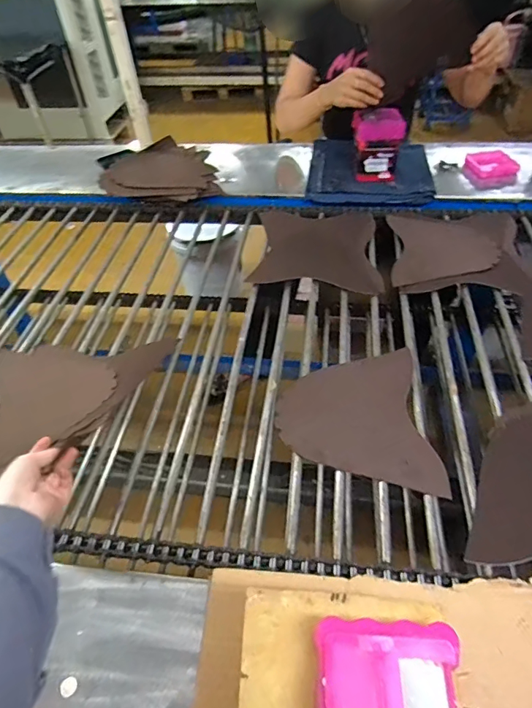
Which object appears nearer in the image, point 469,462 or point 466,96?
point 469,462

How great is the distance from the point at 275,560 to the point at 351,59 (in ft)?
3.637

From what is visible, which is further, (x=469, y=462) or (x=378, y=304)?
(x=378, y=304)

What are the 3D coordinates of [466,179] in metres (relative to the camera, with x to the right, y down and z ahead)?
(0.485, -0.424, 1.083)

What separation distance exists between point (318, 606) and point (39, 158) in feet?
4.544

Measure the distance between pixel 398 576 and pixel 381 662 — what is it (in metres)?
0.199

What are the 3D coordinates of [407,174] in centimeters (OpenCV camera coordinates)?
(34.4, -43.6, 108.7)

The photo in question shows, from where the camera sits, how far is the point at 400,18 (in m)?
1.030

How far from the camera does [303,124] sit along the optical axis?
113.9 centimetres

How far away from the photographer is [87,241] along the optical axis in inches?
41.84

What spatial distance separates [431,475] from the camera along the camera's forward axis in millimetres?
589

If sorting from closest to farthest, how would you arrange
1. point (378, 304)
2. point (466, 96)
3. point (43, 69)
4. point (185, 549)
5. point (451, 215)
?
point (185, 549)
point (378, 304)
point (451, 215)
point (466, 96)
point (43, 69)

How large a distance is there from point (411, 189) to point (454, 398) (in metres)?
0.601

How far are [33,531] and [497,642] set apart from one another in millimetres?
465

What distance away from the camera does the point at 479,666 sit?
1.411 ft

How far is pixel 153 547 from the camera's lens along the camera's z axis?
55.8 cm

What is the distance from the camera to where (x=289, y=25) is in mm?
1975

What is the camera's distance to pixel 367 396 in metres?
0.694

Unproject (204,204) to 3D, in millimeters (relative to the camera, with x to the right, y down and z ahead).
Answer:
(-146, -360, 1073)

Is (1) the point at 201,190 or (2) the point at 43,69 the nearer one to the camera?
(1) the point at 201,190

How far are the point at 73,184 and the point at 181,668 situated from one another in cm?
111.9

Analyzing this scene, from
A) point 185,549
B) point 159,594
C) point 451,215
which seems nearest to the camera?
point 159,594

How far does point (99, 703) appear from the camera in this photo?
0.445m
